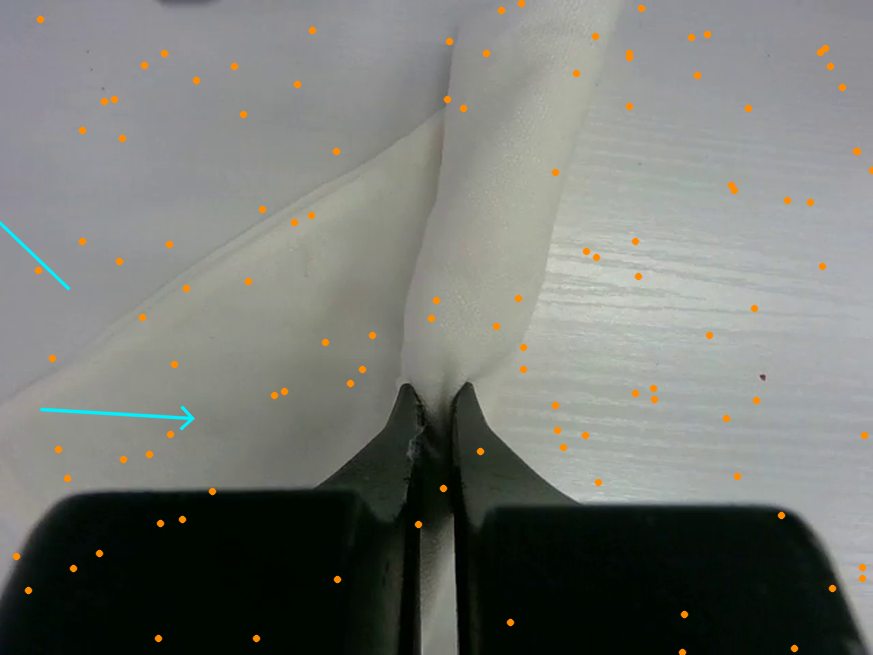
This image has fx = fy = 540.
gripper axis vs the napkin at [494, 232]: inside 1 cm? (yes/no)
No

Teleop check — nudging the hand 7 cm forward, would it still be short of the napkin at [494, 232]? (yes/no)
No

